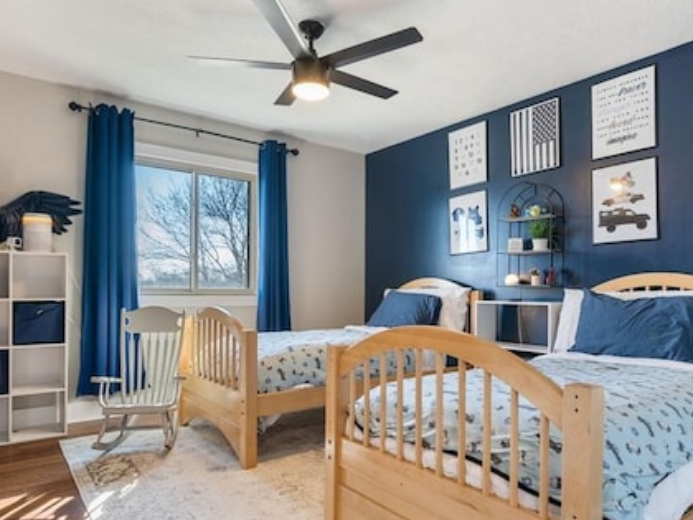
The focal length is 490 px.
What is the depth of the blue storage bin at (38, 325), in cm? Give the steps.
Edge pixels: (12, 322), (65, 322)
True span ≈ 35.6 cm
Span in pixels = 65 − 12 = 53 px
Depth = focal length × true span ÷ span in pixels = 490 × 35.6 ÷ 53 = 329.1 cm
